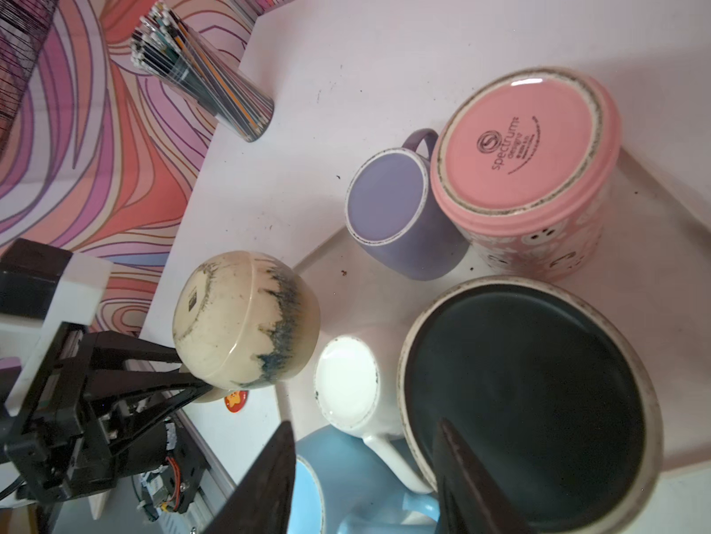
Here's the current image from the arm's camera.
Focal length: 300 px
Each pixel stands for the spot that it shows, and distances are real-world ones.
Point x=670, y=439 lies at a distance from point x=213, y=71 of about 0.60 m.
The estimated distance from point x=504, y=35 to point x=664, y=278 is 0.25 m.
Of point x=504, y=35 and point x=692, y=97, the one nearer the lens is point x=692, y=97.
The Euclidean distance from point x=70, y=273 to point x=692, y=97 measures 0.41 m.
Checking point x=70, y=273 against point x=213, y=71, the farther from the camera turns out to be point x=213, y=71.
